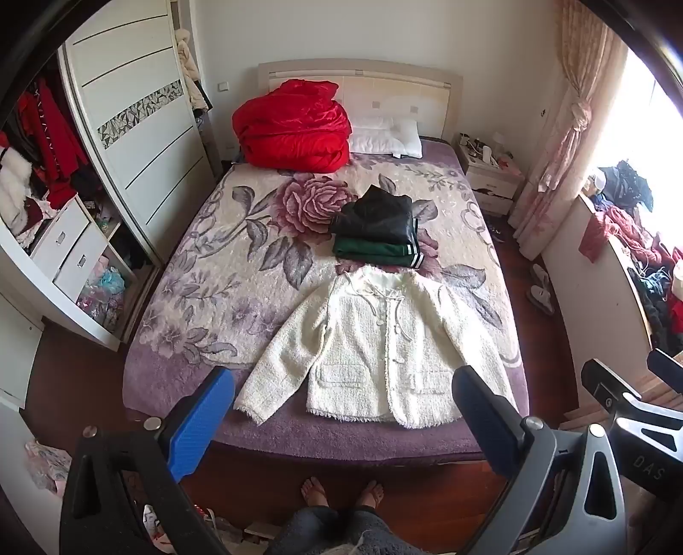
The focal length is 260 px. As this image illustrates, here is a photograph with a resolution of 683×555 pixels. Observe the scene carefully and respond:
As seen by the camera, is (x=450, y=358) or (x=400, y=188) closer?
(x=450, y=358)

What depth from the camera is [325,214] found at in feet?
3.46

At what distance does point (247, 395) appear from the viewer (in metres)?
0.64

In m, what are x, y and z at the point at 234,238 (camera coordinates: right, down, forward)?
(-0.445, -0.218, 1.015)

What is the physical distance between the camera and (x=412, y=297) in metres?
0.83

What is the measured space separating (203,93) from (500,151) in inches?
90.84

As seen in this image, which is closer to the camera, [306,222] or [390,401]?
[390,401]

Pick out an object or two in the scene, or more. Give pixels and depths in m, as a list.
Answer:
- red quilt (290, 127): 1.101 m
- cream tweed jacket (375, 341): 0.758 m
- bed (179, 299): 0.845 m
- nightstand (487, 171): 1.395 m
- black garment (375, 216): 0.885 m
- white pillow (383, 134): 1.404 m

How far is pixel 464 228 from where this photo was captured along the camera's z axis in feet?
3.46

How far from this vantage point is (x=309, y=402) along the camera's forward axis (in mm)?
643

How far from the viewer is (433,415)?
24.57 inches

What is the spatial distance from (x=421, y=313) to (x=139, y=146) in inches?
67.98

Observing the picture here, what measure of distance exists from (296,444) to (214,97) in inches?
89.24

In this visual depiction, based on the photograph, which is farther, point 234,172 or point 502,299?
point 234,172

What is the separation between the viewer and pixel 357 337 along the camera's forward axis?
768 mm

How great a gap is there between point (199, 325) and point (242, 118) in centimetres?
110.2

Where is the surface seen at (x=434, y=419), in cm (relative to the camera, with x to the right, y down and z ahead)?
(25.3, 35.0, 61.9)

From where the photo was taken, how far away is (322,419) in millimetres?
635
